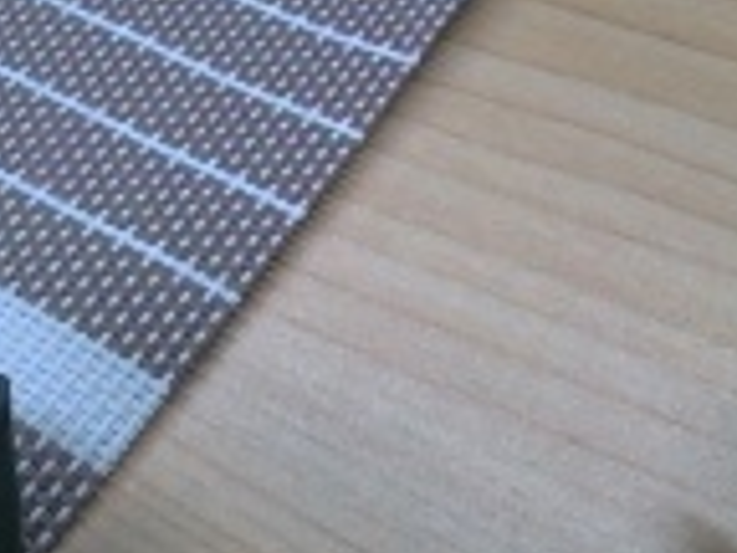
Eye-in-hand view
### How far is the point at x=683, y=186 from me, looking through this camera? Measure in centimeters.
13.8 centimeters

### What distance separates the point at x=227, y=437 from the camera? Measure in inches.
4.6 inches

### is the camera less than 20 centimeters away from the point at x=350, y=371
yep

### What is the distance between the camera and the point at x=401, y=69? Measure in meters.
0.146 meters

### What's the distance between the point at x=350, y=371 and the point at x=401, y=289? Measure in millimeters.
12 millimeters

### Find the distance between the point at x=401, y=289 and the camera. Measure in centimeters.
12.7 centimeters

